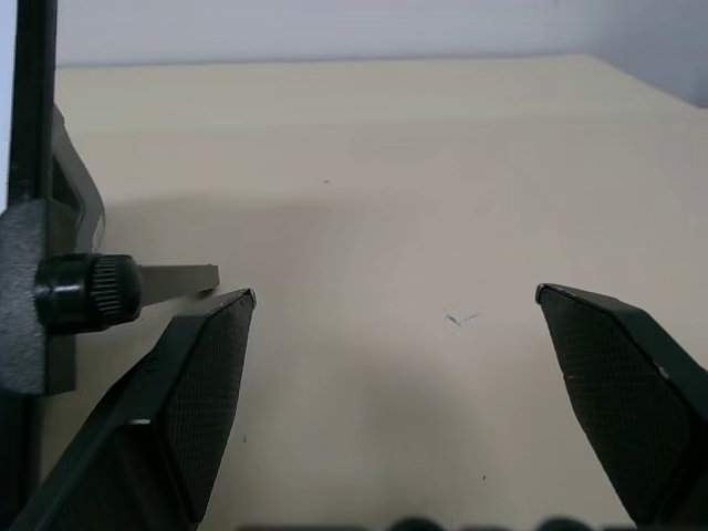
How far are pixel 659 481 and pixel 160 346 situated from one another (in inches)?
3.11

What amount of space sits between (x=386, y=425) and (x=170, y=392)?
8.4cm

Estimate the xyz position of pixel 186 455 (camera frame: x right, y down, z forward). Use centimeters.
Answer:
(-2.4, 2.8, 6.5)

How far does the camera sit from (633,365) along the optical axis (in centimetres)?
6.9

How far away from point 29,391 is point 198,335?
3.0cm

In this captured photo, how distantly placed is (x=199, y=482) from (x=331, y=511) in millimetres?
57

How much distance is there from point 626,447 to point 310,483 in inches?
3.11

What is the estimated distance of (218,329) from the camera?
0.079m

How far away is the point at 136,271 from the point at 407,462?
89mm

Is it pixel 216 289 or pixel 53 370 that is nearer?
pixel 53 370

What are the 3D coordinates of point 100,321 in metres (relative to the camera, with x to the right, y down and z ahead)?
(-0.040, 0.009, 0.070)

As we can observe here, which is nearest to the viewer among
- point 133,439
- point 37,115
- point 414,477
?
point 133,439

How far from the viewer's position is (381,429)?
130 mm

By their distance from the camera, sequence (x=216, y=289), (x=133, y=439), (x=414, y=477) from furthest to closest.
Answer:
(x=216, y=289) > (x=414, y=477) > (x=133, y=439)

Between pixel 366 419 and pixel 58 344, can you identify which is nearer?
pixel 58 344

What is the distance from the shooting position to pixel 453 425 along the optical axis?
126 mm

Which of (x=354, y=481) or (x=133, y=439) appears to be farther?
(x=354, y=481)

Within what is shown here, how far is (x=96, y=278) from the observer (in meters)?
0.070

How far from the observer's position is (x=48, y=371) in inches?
2.87

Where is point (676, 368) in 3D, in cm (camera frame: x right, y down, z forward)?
(4.9, 1.5, 6.4)

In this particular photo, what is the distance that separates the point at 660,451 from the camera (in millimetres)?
64

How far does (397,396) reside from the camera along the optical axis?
13.7cm

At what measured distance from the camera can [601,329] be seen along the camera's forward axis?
78 mm
